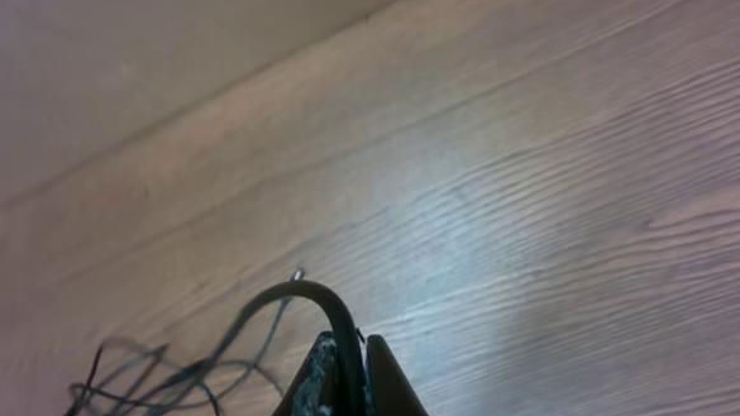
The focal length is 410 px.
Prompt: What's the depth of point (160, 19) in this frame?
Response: 17.7 in

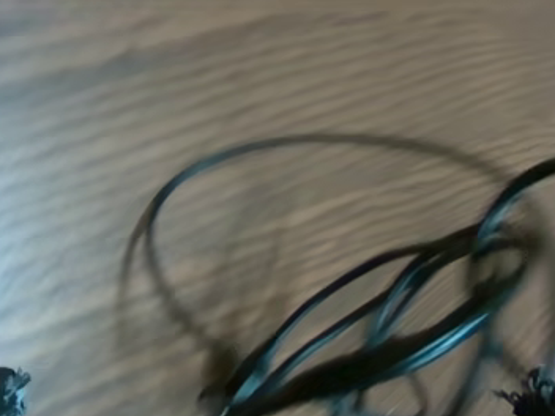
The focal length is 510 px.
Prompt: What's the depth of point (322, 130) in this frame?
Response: 13.0 in

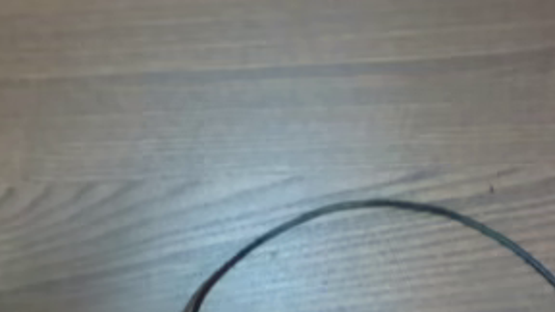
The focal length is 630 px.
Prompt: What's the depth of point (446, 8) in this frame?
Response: 22.6 in

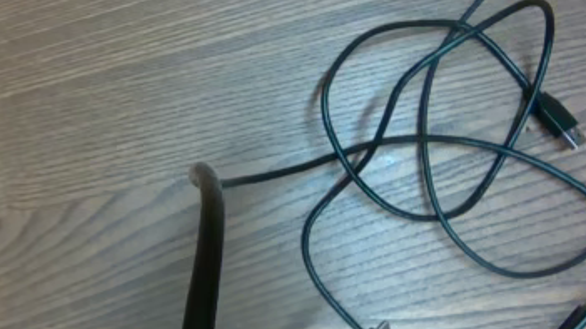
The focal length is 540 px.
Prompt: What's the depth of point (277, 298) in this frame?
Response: 15.0 in

